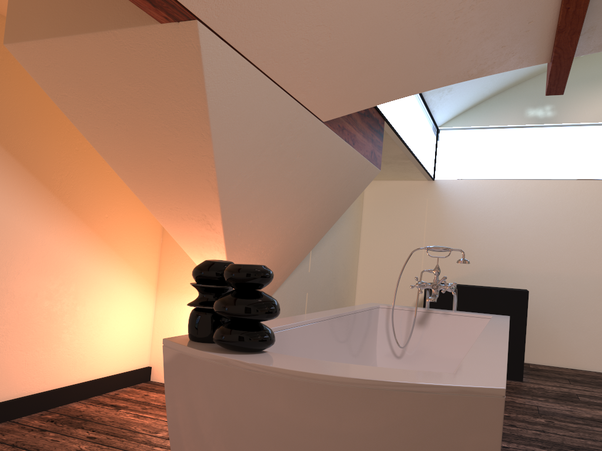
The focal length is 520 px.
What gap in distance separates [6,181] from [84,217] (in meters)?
0.51

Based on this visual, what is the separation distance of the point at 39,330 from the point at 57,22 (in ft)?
5.29

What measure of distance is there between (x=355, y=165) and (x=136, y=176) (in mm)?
1397

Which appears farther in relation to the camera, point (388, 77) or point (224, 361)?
point (388, 77)

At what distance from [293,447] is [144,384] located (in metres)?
2.61

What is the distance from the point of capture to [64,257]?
9.21 feet

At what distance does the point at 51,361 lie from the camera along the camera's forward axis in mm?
2782

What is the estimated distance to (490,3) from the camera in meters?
2.10

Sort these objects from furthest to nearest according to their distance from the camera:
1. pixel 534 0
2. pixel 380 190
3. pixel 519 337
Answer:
1. pixel 380 190
2. pixel 519 337
3. pixel 534 0

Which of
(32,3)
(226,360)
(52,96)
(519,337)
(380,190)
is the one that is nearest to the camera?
(226,360)

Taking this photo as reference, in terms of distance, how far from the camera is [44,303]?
2.71 m

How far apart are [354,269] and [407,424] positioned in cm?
503

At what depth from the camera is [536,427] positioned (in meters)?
3.09

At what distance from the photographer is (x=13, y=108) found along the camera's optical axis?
2.48 meters

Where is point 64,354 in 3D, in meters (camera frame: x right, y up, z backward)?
(-1.30, -0.59, -2.86)

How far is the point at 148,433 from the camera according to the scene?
2.52 metres

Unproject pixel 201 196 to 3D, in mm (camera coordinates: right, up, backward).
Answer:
(-445, 224, -2341)

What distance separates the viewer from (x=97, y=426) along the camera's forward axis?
257 centimetres

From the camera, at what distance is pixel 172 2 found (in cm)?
144

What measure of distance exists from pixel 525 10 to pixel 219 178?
1.50m

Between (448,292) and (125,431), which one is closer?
(125,431)

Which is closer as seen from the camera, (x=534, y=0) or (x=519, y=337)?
(x=534, y=0)

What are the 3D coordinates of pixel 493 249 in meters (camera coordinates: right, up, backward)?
(2.07, -0.04, -5.59)
